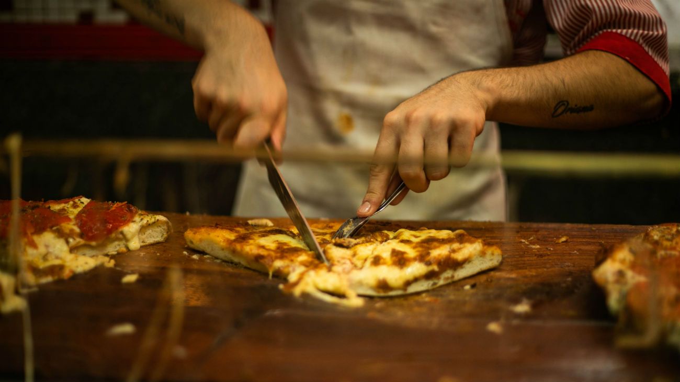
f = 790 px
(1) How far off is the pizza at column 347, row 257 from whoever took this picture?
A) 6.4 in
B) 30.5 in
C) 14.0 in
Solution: B
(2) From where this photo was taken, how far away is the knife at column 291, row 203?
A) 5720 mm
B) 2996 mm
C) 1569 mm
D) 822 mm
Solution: D
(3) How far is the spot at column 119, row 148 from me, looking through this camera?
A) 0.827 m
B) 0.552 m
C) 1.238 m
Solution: B
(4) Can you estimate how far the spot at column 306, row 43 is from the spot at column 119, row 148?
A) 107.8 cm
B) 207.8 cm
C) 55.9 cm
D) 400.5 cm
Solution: C
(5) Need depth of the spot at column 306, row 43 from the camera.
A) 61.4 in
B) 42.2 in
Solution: B
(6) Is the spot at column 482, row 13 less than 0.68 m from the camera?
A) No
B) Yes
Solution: A
